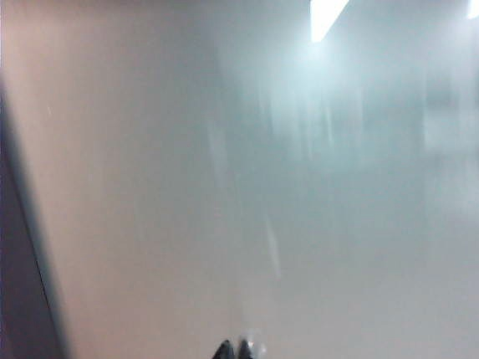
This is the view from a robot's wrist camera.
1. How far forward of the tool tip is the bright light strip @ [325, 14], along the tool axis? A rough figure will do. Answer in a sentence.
The along-axis distance from the fingertips to the bright light strip @ [325, 14] works out to 30 centimetres.
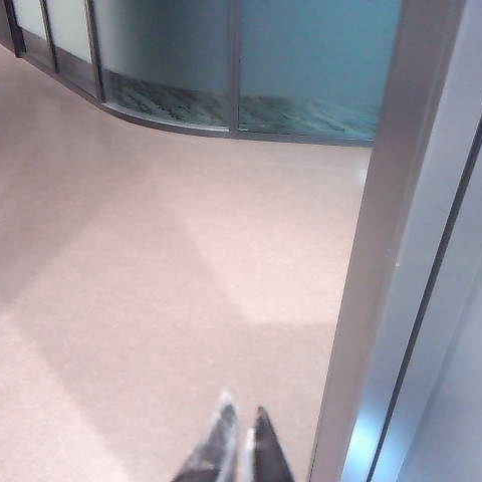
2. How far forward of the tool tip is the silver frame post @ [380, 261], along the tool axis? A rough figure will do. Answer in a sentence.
The along-axis distance from the fingertips to the silver frame post @ [380, 261] works out to 17 centimetres.
